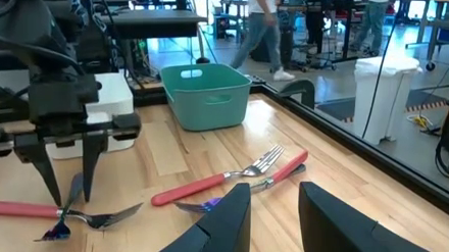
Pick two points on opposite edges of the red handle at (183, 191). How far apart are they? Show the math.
Actual size ≈ 9.5 cm
Opposite edges: (152, 202), (225, 177)
Size in pixels = √((225 − 152)² + (202 − 177)²) = 77 px
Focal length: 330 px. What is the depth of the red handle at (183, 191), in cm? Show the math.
Distance = focal length × actual size / size in pixels = 330 × 9.5 / 77 = 40.7 cm
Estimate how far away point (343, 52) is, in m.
4.895
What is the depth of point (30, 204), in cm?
37.3
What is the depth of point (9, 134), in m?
0.366
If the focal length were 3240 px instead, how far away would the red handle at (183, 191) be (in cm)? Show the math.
Distance = focal length × actual size / size in pixels = 3240 × 9.5 / 77 = 399.7 cm
